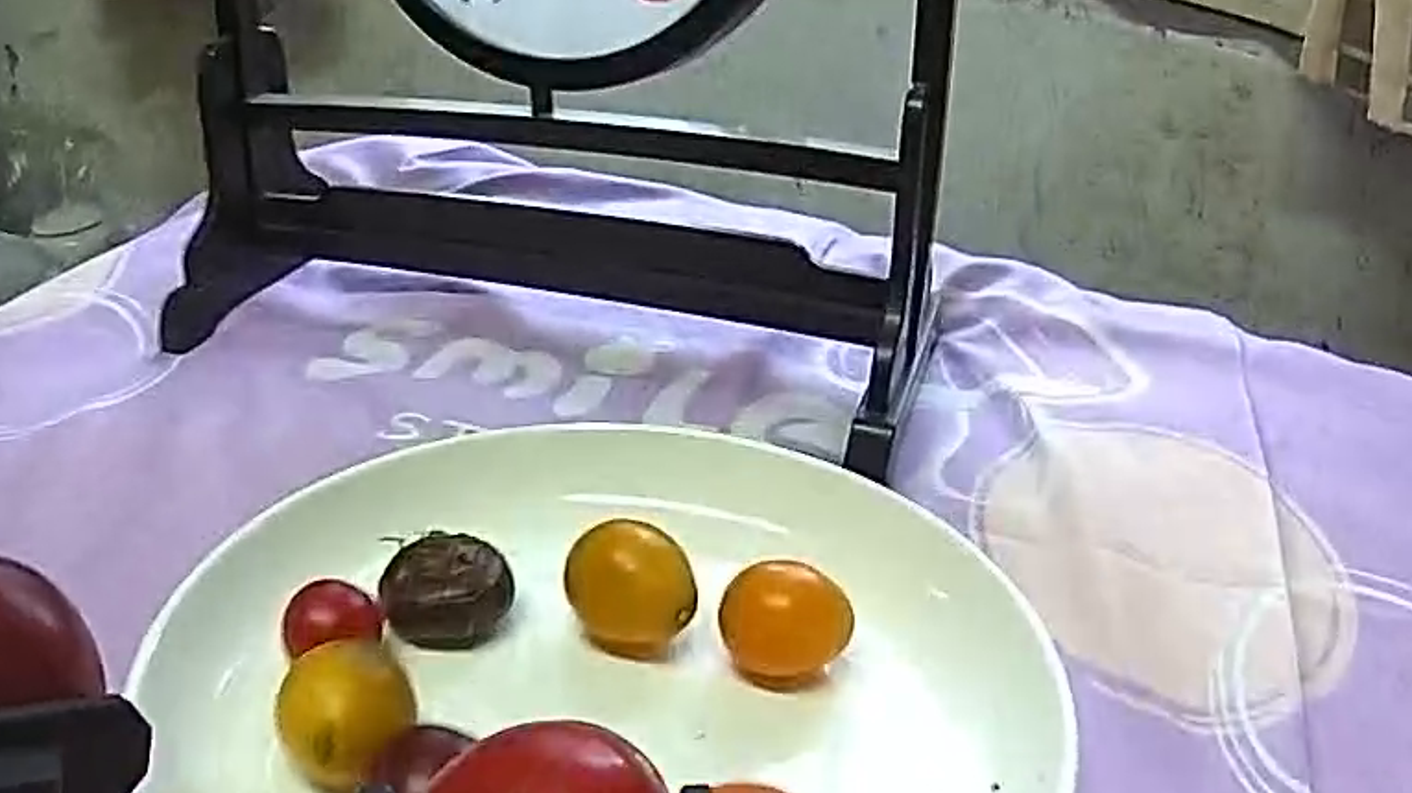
How wide is the small orange at (783, 620), so I know how far to open the claw? Answer: 1.5 in.
Give an estimate of the distance between the small orange at (783, 620) and the white plate at (936, 745). Answer: 2.2 in.
what depth is the white plate at (936, 745) at Answer: 11.9 in.
